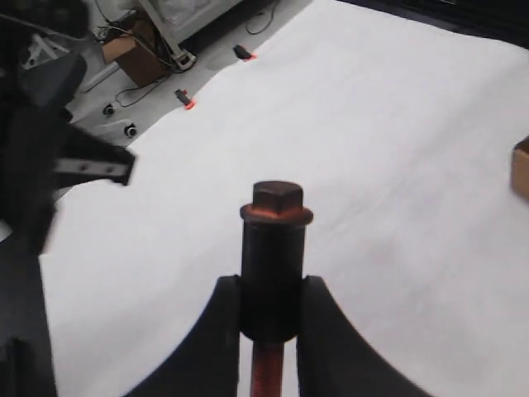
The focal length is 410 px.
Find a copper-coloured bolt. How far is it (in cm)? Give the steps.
Position in the image: (277, 201)
Edge pixels: (242, 289), (298, 289)
Apparent size = 298 - 242 = 56 px
Physical size: about 1.5 cm
Depth = focal length * physical size / apparent size = 410 * 1.5 / 56 = 11.0 cm
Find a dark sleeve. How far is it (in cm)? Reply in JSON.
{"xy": [273, 274], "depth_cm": 10.6}
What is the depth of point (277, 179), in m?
0.473
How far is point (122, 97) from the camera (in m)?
2.369
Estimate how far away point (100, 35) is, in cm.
228.3
